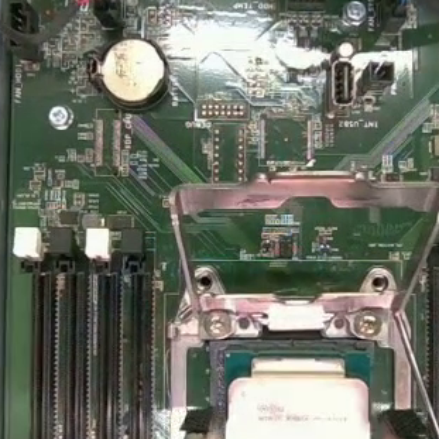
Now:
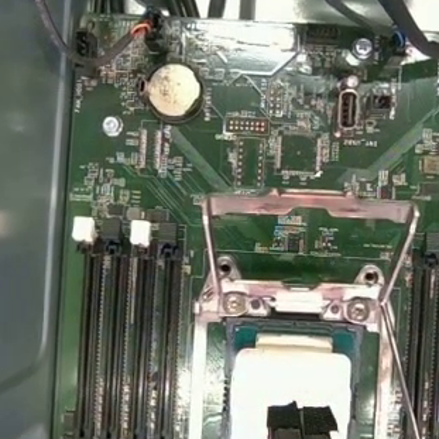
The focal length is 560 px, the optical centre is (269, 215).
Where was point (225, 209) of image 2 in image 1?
[200, 206]
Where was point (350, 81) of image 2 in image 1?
[344, 49]
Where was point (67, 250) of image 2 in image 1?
[11, 270]
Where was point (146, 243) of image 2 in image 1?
[106, 256]
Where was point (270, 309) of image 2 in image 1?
[262, 328]
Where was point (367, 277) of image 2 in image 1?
[375, 283]
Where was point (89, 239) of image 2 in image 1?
[35, 254]
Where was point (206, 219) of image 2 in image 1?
[176, 219]
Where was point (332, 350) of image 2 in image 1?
[345, 375]
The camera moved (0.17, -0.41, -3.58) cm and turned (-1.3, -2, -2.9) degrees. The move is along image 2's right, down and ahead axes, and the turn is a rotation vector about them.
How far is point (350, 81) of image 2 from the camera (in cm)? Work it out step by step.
In image 1: (344, 49)
Lens distortion: small
Corrected for the turn = (344, 49) rotated by (1.3, 2, 2.9) degrees = (373, 39)
Disparity in y = 39 - 81 = -42 px
Pixels from centre = 39 - 215 = -176 px
Depth = (focal length * move down - pixels from centre * move ahead) / disparity = (560 * (-0.41) - (-176) * (-3.58)) / (-42) = (-229.6 - 630.08) / (-42) = -859.68 / (-42) = 20.5 cm
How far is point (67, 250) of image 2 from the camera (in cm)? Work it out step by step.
In image 1: (11, 270)
Lens distortion: small
Corrected for the turn = (11, 270) rotated by (1.3, 2, 2.9) degrees = (33, 244)
Disparity in x = 33 - 67 = -34 px
Pixels from centre = 33 - 269 = -236 px
Depth = (focal length * move right - pixels from centre * move ahead) / disparity = (560 * 0.17 - (-236) * (-3.58)) / (-34) = (95.2 - 844.88) / (-34) = -749.68 / (-34) = 22.0 cm
